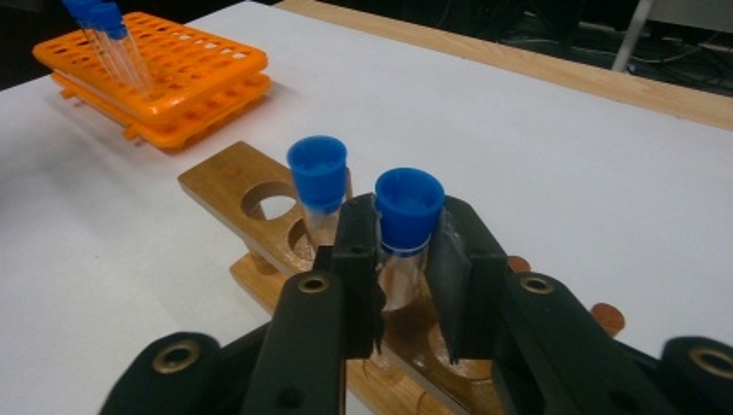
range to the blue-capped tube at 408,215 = 8.2 centimeters.
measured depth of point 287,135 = 33.0 centimeters.
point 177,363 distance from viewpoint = 5.5 centimeters.
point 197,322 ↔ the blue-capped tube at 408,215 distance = 17.5 centimeters.
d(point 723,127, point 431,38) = 32.0 centimeters.
